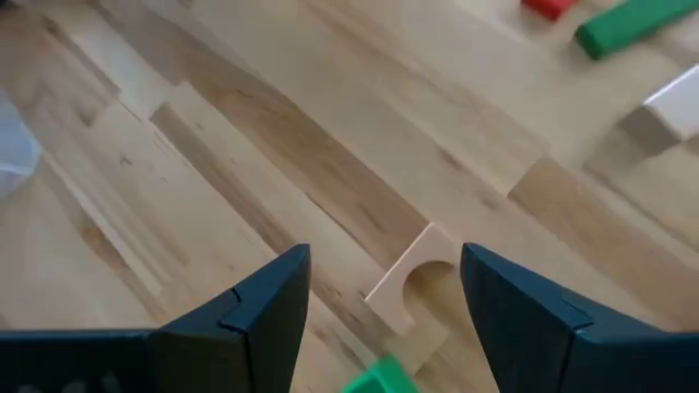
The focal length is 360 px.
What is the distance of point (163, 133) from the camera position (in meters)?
0.28

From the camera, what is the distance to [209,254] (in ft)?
0.85

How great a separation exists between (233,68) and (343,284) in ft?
0.63

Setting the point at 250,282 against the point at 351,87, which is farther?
the point at 351,87

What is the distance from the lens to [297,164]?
0.849ft

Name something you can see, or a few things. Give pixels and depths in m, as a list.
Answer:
- plain light-wood arch block (391, 293): 0.206 m

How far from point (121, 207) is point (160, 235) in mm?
43

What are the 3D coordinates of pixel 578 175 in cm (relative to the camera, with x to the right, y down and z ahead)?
(14.0, -1.4, 22.4)

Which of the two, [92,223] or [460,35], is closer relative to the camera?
[460,35]

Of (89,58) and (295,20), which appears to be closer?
(295,20)

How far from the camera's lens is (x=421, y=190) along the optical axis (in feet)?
0.79

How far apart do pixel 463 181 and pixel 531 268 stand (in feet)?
0.22

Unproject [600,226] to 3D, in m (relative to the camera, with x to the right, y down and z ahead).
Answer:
(0.149, 0.018, 0.216)

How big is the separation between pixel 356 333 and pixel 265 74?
20.3cm

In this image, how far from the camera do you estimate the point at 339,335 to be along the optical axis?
23.2 centimetres

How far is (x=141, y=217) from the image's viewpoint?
27.4cm

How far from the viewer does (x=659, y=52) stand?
0.747 feet

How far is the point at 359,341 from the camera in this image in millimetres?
229
